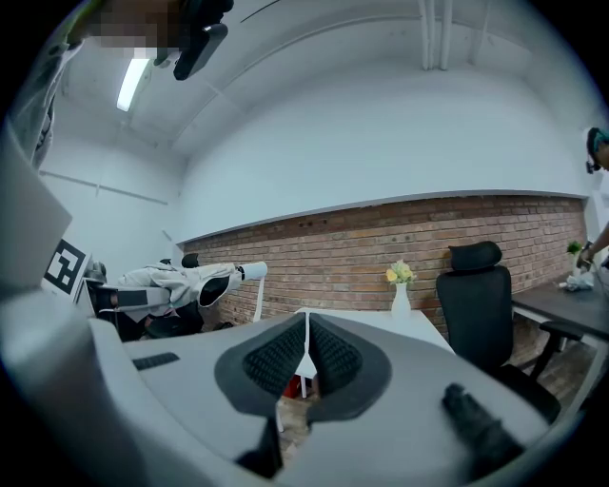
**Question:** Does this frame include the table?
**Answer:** yes

